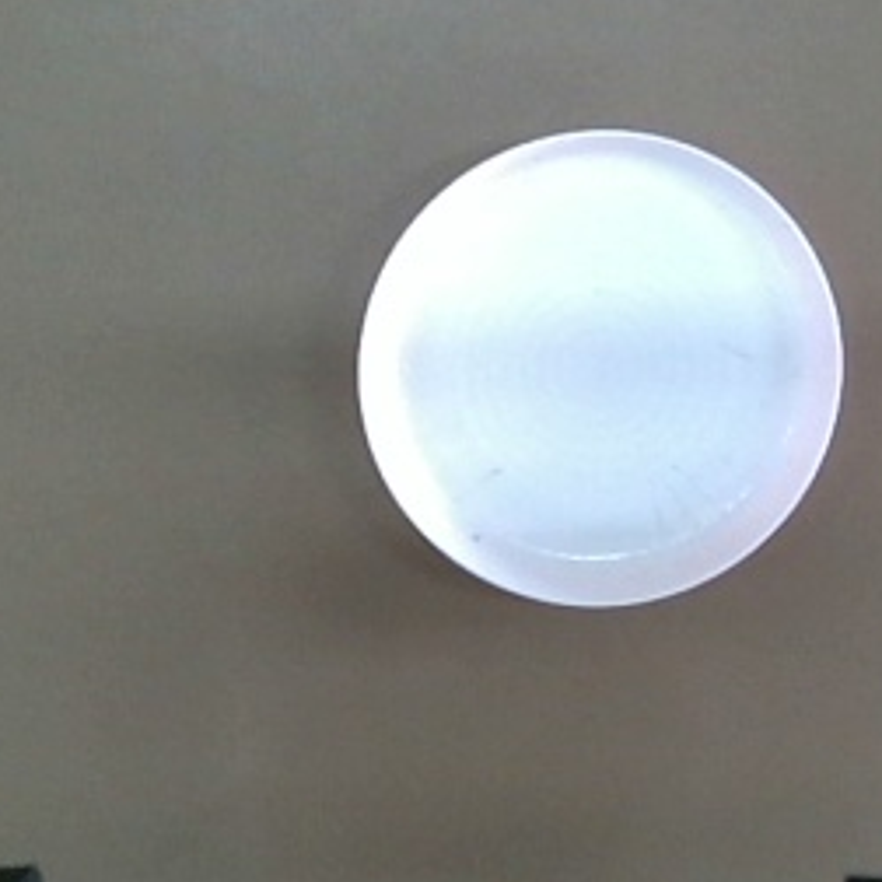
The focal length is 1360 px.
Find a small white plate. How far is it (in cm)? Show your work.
Location: (600, 372)
Endpoints: (362, 367), (841, 367)
Size in the image = 841 - 362 = 479 px
True size: about 18.5 cm
Distance from the camera = focal length * true size / size in the image = 1360 * 18.5 / 479 = 52.5 cm
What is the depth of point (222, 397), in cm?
52.9
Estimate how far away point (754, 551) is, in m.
0.55
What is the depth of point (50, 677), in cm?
55.0
